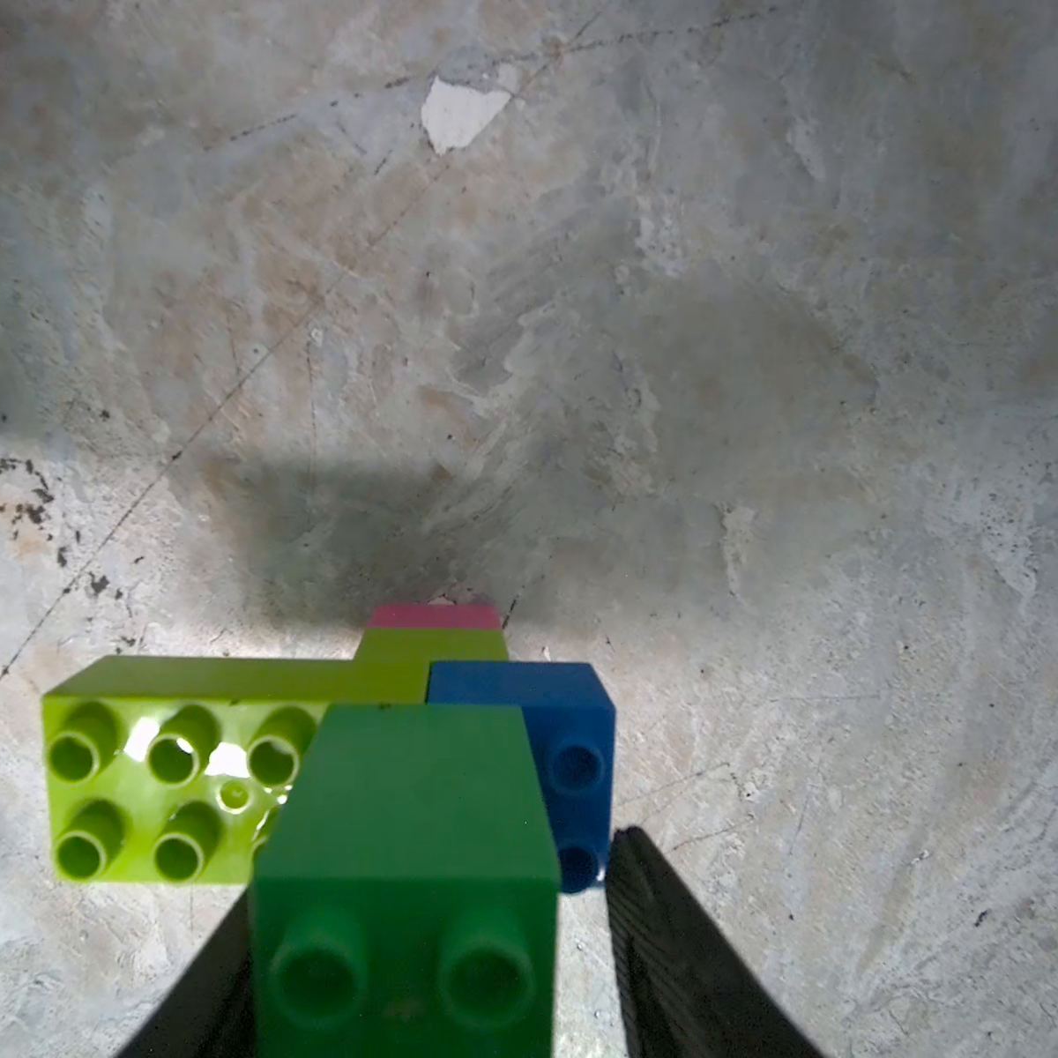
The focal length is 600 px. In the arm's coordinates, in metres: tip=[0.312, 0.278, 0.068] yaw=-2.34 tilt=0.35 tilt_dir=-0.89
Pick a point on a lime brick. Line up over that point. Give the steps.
Lime brick: at (179, 778)
Going straight down, the gripper lands at: (445, 698)
Error right in the picture: about -0.046 m
Error up in the picture: about 0.010 m (measured in the arm's xy plane; from this camera angle, the point appears below the landing spot)
Picture right, in the arm's axes = (cos(yaw), sin(yaw)) = (cos(-2.34), sin(-2.34)) = (-0.696, -0.718)
Picture up, in the arm's axes = (-sin(yaw), cos(yaw)) = (0.718, -0.696)
Move = error right * picture right + error up * picture up = -0.046 * (-0.696, -0.718) + 0.010 * (0.718, -0.696) = (0.039, 0.026) m
New position = tip + move = (0.312, 0.278) + (0.039, 0.026) = (0.351, 0.304) m
Length of the move = sqrt(0.039^2 + 0.026^2) = 0.047 m
Lined up already (within 0.02 m)? 0.047 >= 0.02, so no
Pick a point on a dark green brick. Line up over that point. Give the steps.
Dark green brick: at (406, 869)
Going straight down, the gripper lands at: (445, 698)
Error right in the picture: about -0.006 m
Error up in the picture: about 0.023 m (measured in the arm's xy plane; from this camera angle, the point appears below the landing spot)
Picture right, in the arm's axes = (cos(yaw), sin(yaw)) = (cos(-2.34), sin(-2.34)) = (-0.696, -0.718)
Picture up, in the arm's axes = (-sin(yaw), cos(yaw)) = (0.718, -0.696)
Move = error right * picture right + error up * picture up = -0.006 * (-0.696, -0.718) + 0.023 * (0.718, -0.696) = (0.021, -0.012) m
New position = tip + move = (0.312, 0.278) + (0.021, -0.012) = (0.333, 0.266) m
Length of the move = sqrt(0.021^2 + (-0.012)^2) = 0.024 m
Lined up already (within 0.02 m)? 0.024 >= 0.02, so no
